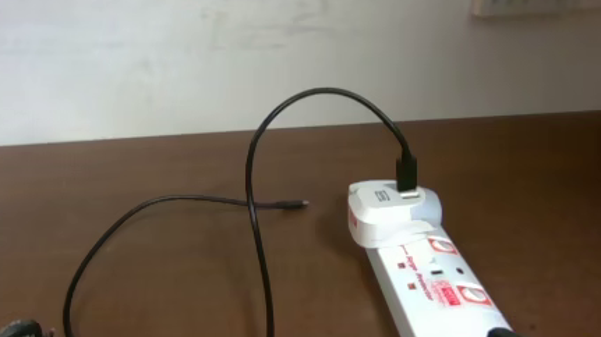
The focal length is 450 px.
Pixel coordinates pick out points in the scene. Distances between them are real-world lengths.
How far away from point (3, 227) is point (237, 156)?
263 millimetres

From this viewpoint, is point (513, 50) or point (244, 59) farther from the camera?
point (513, 50)

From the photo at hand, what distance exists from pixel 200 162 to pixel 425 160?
0.269 m

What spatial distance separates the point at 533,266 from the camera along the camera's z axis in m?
0.382

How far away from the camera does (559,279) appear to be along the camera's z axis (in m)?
0.368

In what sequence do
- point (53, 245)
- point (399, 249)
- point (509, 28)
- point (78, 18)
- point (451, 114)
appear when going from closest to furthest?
point (399, 249), point (53, 245), point (78, 18), point (509, 28), point (451, 114)

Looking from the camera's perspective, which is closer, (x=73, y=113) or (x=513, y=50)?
(x=73, y=113)

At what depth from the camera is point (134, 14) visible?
0.535 metres

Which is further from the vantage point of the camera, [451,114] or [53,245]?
[451,114]

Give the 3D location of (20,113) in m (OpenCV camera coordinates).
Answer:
(-0.365, -0.072, 0.564)

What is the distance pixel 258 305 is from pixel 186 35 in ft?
1.197

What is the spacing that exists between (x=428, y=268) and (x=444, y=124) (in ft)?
1.173

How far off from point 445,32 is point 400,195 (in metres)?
0.337

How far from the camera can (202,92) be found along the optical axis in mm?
593

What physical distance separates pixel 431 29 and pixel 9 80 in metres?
0.543

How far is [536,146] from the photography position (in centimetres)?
58.7

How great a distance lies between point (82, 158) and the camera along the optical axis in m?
0.550

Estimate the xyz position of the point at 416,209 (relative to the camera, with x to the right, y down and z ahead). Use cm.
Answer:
(8.8, 3.2, 35.3)

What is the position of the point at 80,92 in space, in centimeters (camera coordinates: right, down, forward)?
(-28.4, -9.8, 56.5)

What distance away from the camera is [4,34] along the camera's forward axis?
0.520m

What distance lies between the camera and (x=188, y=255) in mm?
385

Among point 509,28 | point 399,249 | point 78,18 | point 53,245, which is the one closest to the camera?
point 399,249

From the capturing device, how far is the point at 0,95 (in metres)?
0.550
